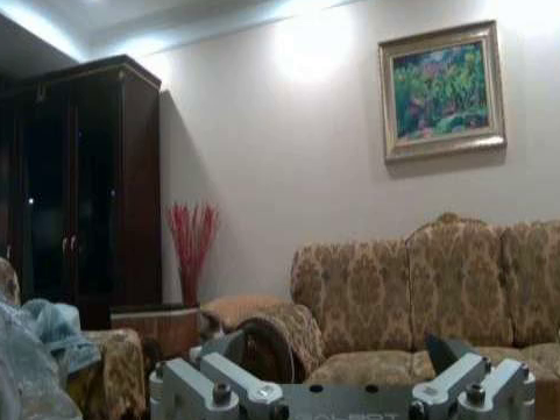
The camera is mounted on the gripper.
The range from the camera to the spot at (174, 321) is 7 ft.
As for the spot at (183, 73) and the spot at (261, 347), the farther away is the spot at (183, 73).
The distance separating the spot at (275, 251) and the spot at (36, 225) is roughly 6 ft.
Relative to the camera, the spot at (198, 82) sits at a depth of 10 ft.
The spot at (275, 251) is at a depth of 9 ft.
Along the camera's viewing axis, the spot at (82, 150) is 9 ft out.
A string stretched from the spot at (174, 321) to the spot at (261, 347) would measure 2 ft.
